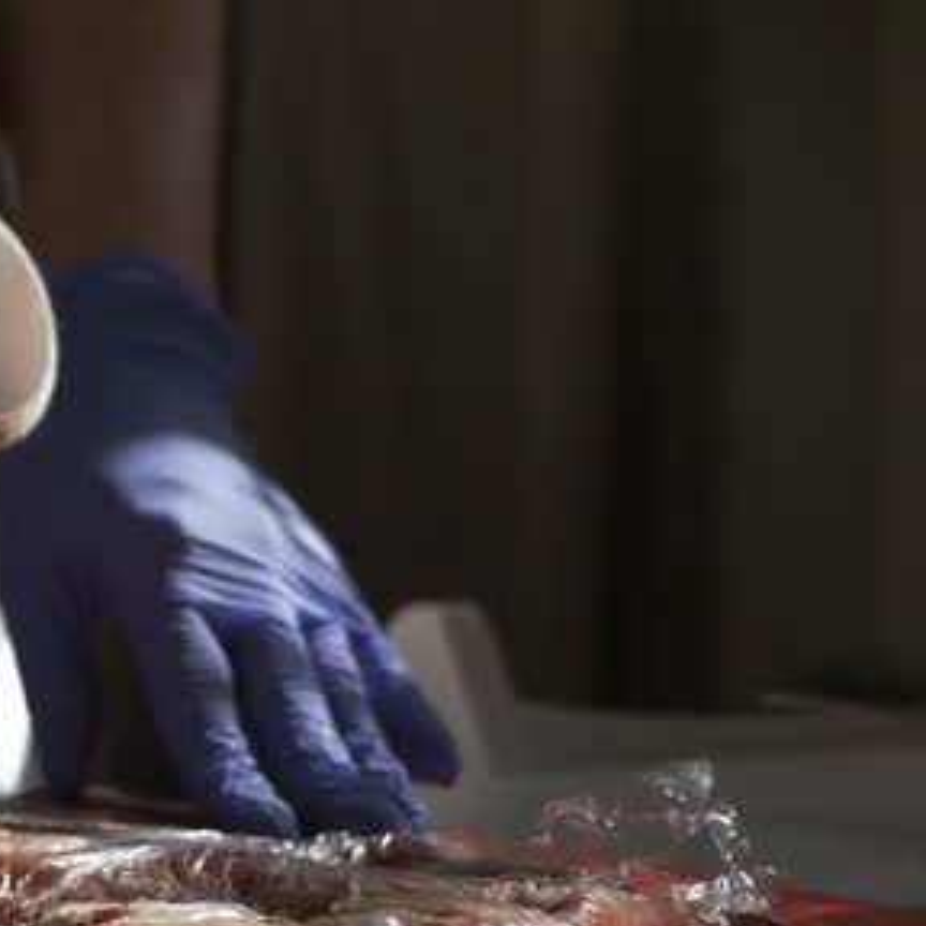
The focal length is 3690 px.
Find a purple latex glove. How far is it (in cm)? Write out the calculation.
Position in the image: (194, 577)
Endpoints: (53, 281), (335, 827)
Apparent size = sqrt((335 - 53)**2 + (827 - 281)**2) = 615 px
Physical size ~ 21.1 cm
Depth = focal length * physical size / apparent size = 3690 * 21.1 / 615 = 126.6 cm
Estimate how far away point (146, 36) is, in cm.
139.0
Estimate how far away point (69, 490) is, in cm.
127.4
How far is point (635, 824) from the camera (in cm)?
114.6
